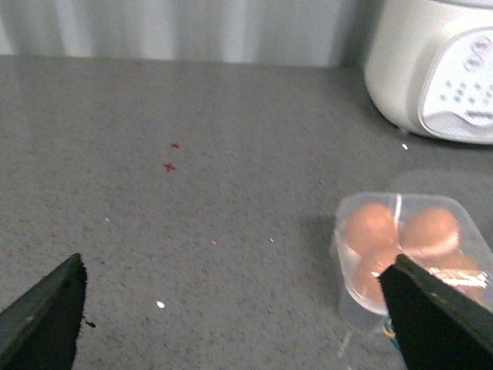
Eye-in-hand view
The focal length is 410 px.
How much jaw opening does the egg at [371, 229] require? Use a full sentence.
In reality, the egg at [371, 229] is 3.8 cm wide.

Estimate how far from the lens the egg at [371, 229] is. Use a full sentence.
The camera is separated from the egg at [371, 229] by 30.8 cm.

